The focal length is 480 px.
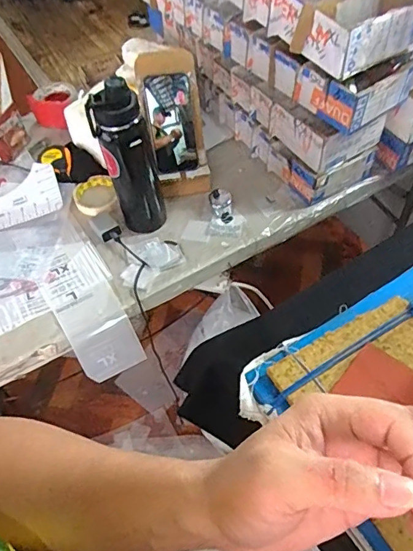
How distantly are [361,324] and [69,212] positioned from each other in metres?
0.627

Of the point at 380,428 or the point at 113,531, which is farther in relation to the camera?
the point at 113,531

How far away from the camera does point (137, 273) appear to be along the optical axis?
0.838m

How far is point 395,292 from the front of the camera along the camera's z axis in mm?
542

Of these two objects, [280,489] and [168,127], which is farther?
[168,127]

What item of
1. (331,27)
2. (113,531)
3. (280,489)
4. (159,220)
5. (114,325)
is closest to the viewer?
(280,489)

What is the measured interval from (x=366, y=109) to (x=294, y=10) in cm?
19.3

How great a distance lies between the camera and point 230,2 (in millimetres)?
869

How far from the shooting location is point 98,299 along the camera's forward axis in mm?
807

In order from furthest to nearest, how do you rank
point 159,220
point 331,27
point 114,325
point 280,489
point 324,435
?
point 159,220 > point 114,325 > point 331,27 > point 324,435 > point 280,489

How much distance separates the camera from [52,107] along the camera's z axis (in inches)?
43.99

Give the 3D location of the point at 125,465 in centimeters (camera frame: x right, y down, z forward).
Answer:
(-4.8, 11.5, 28.5)

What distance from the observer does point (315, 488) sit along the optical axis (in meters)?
0.196

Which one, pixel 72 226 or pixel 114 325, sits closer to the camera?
pixel 114 325

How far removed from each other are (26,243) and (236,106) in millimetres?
496

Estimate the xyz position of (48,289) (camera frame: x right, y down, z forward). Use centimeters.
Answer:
(-26.7, 2.5, 83.1)

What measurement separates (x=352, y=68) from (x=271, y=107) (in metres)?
0.171

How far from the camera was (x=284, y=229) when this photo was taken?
897mm

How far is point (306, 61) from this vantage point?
0.764m

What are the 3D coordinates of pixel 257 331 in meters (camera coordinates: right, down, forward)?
(0.068, 0.074, 0.623)

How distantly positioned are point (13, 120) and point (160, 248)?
1.468 ft

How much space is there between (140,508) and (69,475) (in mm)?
58

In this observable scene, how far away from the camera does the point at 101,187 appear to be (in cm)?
99.9
